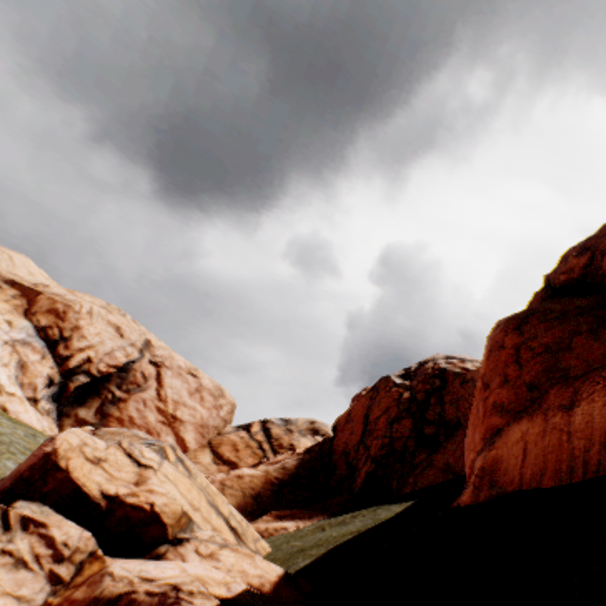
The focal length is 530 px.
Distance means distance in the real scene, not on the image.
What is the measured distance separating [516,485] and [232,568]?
28.5 feet

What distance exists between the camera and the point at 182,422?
63154mm

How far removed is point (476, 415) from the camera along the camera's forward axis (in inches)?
685

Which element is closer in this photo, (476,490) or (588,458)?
(588,458)

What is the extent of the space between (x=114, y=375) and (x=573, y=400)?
55.3 meters

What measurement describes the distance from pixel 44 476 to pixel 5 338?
40723 millimetres

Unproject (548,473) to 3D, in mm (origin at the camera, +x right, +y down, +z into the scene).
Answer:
(6405, 4489, 13177)

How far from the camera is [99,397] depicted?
58467 millimetres

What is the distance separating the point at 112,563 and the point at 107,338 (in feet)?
163

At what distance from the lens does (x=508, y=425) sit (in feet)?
47.8

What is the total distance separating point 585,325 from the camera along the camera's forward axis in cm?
1505

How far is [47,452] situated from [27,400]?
3994 cm

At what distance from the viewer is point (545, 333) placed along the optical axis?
50.9ft

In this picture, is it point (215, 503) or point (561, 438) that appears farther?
point (215, 503)

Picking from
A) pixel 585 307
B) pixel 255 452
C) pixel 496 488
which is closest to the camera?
pixel 496 488

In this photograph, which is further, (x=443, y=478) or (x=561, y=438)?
(x=443, y=478)

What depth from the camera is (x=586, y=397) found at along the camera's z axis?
1305cm

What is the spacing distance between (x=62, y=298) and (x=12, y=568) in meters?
49.7

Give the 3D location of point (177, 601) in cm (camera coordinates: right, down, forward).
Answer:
(-251, 598, 987)

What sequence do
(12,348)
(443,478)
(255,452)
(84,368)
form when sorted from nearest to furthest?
(443,478) < (12,348) < (84,368) < (255,452)

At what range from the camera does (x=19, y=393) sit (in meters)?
48.0

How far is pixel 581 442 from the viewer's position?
1274cm

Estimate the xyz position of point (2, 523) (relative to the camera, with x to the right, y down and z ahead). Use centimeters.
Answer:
(-764, 566, 1300)
